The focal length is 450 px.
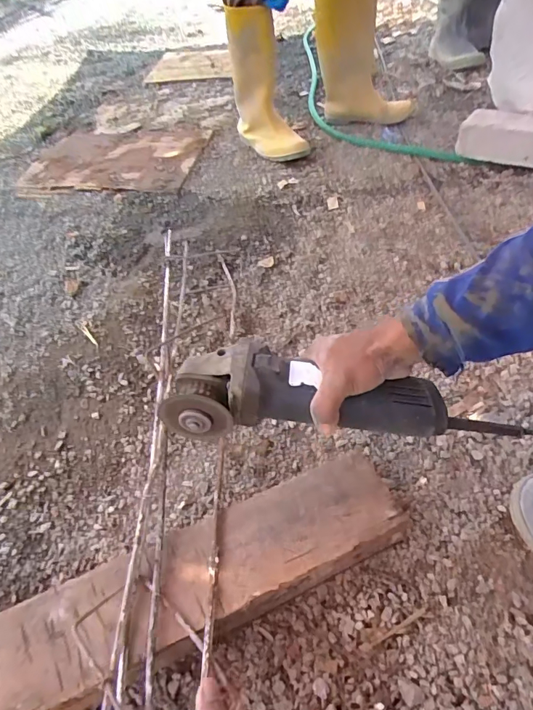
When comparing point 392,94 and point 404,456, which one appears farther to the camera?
point 392,94

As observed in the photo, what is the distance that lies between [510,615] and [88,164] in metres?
1.248

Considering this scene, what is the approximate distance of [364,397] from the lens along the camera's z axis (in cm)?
42.4

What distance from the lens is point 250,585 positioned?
0.415 meters

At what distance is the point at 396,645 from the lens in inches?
16.63

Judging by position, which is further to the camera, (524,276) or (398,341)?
(398,341)

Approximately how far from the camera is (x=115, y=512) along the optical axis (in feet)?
1.747

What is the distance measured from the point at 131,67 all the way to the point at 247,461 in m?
1.706

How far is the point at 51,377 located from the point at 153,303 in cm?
21.1

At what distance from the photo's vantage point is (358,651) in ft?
1.374

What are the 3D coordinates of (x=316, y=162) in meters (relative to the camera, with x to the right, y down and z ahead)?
(0.132, -0.502, 1.165)

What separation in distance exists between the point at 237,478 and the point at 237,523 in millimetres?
97

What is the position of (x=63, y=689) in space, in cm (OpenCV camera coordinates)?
(-16.7, 27.6, 36.7)

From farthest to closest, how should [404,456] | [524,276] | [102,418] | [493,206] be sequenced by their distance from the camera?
1. [493,206]
2. [102,418]
3. [404,456]
4. [524,276]

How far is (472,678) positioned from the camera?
1.329 feet

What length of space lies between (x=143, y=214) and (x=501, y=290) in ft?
2.769

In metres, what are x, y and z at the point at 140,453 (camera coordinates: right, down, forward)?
(-0.166, 0.130, 0.586)

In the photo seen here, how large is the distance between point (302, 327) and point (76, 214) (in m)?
0.630

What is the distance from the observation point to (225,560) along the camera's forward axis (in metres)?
0.435

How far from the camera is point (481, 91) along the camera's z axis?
145.6 centimetres

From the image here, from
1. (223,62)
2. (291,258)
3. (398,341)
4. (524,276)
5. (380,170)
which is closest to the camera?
(524,276)

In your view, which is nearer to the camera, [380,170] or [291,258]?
[291,258]

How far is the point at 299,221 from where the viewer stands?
969 mm
